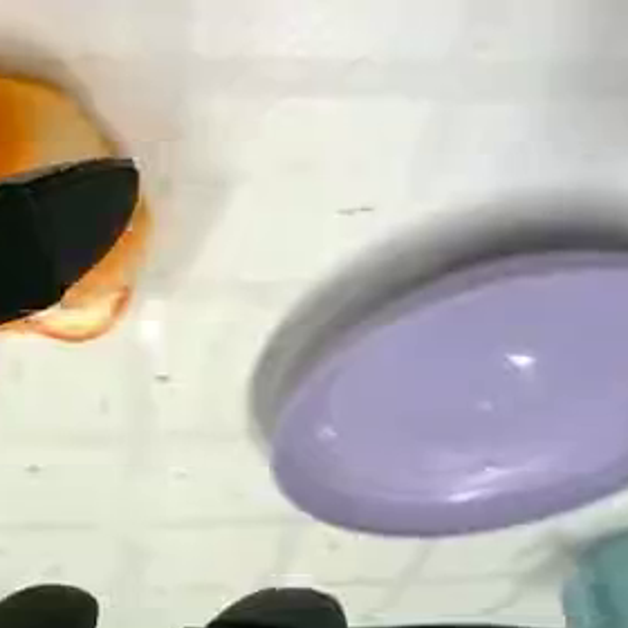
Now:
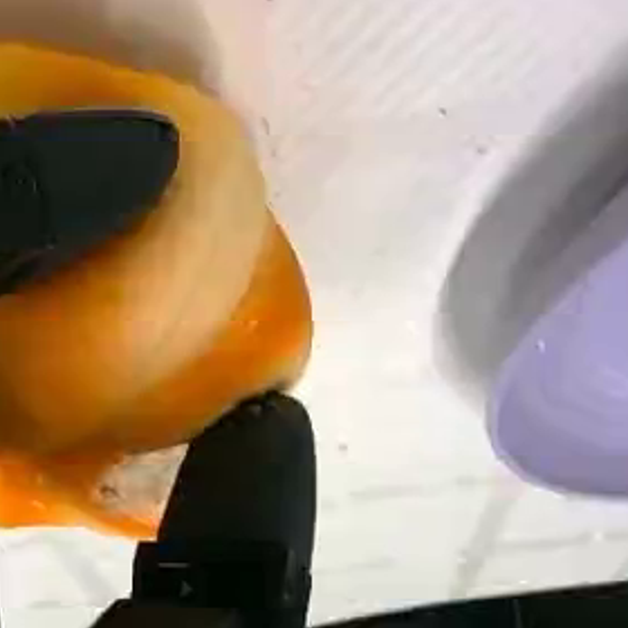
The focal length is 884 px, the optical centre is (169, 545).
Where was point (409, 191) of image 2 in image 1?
[236, 325]
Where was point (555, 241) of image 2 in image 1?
[312, 363]
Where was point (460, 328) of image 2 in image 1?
[262, 407]
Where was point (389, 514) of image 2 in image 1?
[212, 540]
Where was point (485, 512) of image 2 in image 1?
[280, 548]
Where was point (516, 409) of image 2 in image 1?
[291, 459]
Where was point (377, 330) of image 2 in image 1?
[215, 402]
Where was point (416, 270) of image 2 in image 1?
[238, 369]
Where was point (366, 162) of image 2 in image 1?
[216, 307]
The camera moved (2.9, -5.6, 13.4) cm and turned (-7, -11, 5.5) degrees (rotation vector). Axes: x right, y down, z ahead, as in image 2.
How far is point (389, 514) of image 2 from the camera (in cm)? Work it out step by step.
Same point in image 1: (212, 540)
Lens distortion: small
Without the rotation = (212, 540) rotated by (7, 11, -5.5) degrees = (381, 417)
Parallax in y = 417 - 514 = -97 px
Pixels from centre = 417 - 545 = -128 px
Depth = (focal length * move down - pixels from centre * move ahead) / parallax = (884 * (-5.6) - (-128) * 13.4) / (-97) = (-4950.4 - (-1715.2)) / (-97) = -3235.2 / (-97) = 33.4 cm
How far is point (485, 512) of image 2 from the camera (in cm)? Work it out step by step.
Same point in image 1: (280, 548)
Lens distortion: small
Without the rotation = (280, 548) rotated by (7, 11, -5.5) degrees = (455, 417)
Parallax in y = 417 - 512 = -95 px
Pixels from centre = 417 - 545 = -128 px
Depth = (focal length * move down - pixels from centre * move ahead) / parallax = (884 * (-5.6) - (-128) * 13.4) / (-95) = (-4950.4 - (-1715.2)) / (-95) = -3235.2 / (-95) = 34.1 cm
